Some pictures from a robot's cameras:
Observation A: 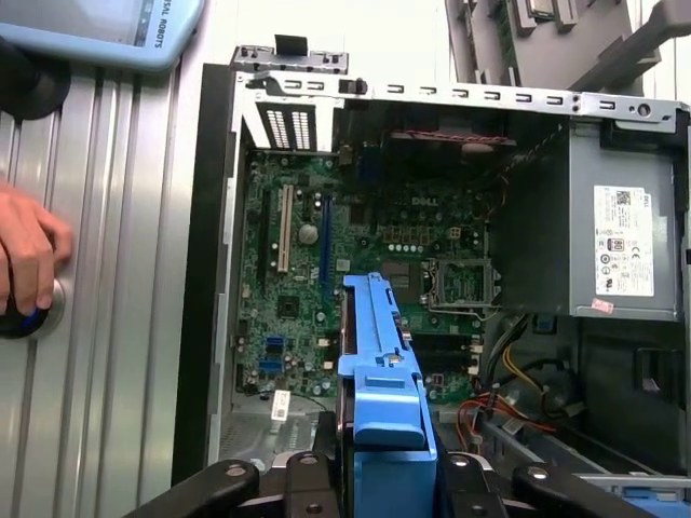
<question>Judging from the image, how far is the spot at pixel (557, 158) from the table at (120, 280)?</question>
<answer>41.6 cm.</answer>
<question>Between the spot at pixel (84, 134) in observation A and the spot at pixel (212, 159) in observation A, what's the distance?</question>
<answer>26.3 cm.</answer>
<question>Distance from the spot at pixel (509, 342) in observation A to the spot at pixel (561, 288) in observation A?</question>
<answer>12.3 cm.</answer>
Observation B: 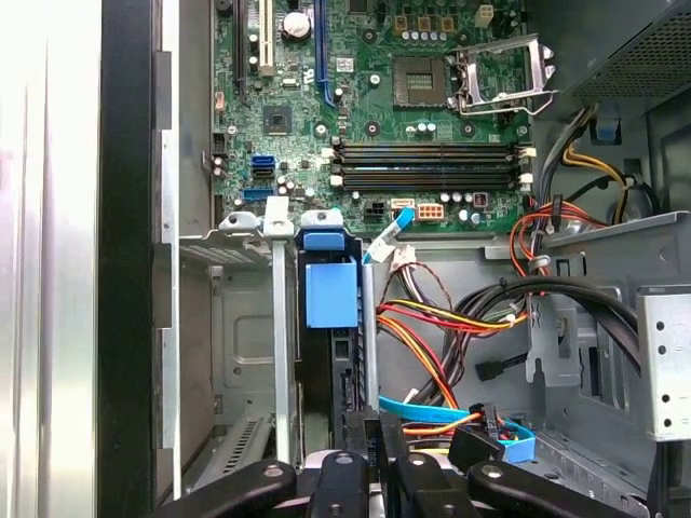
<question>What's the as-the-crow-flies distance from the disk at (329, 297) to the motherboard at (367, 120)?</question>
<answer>19.6 cm.</answer>
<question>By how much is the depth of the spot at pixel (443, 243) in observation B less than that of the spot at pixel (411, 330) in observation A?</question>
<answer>9.1 cm.</answer>
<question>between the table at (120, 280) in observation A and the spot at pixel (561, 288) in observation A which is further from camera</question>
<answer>The table at (120, 280) in observation A.</answer>
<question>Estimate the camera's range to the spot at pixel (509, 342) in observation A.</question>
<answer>41.1 cm.</answer>
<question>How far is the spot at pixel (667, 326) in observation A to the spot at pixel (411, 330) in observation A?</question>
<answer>20.7 cm.</answer>
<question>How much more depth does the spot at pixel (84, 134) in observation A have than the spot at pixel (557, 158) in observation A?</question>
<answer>12.5 cm.</answer>
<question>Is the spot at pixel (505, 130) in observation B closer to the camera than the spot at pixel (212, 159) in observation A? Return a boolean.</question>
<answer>False</answer>
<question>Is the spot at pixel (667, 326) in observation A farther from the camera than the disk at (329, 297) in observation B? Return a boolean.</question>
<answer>True</answer>
